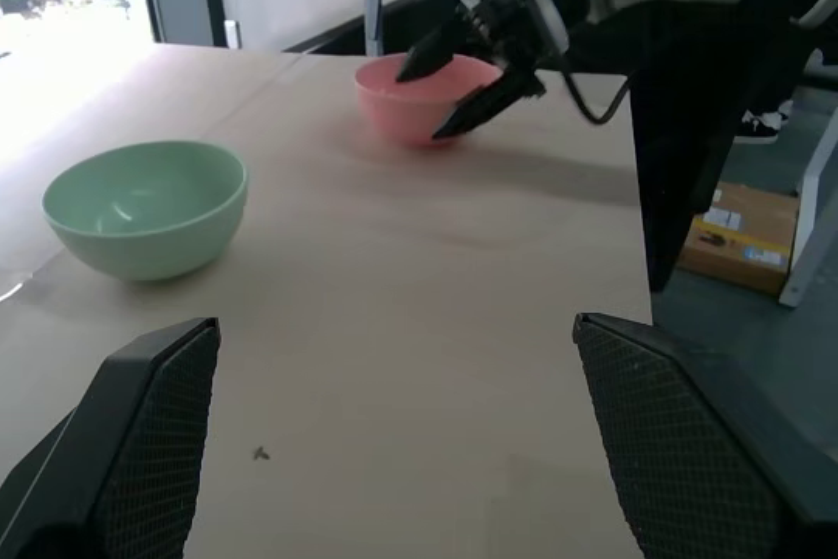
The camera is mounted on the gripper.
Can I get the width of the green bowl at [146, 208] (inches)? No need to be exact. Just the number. 5
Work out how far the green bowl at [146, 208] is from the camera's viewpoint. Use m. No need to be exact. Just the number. 0.43
